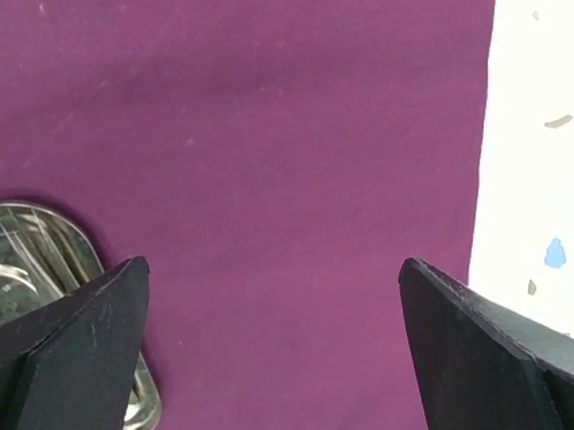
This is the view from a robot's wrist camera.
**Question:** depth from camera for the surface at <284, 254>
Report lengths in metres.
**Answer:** Somewhere near 0.267 metres.

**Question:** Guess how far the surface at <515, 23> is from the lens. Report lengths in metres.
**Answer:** Estimated at 0.229 metres.

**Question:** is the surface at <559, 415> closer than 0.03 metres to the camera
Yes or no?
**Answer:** No.

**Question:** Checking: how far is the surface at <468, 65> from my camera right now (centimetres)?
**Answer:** It's roughly 23.4 centimetres from the lens.

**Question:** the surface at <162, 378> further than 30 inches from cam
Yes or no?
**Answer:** No.

